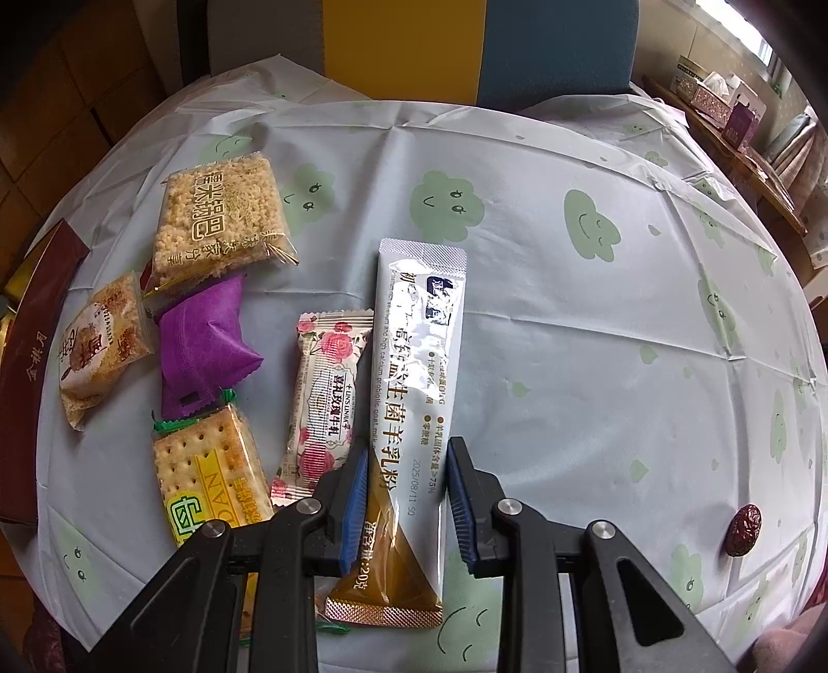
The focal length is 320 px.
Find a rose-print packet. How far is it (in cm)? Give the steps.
Position in the image: (327, 398)
Edges: (293, 402), (355, 411)
Span in the image = sqrt((355 - 293)**2 + (411 - 402)**2) = 63 px
True span ~ 2.4 cm
Depth = focal length * true span / span in the image = 320 * 2.4 / 63 = 12.2 cm
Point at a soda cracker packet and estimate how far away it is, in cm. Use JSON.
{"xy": [207, 477], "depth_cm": 9.8}
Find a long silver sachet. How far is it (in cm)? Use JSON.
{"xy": [418, 336], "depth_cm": 12.7}
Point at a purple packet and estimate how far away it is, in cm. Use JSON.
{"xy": [198, 347], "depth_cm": 11.0}
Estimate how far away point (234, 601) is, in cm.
5.3
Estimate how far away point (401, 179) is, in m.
0.182
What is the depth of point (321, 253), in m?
0.159
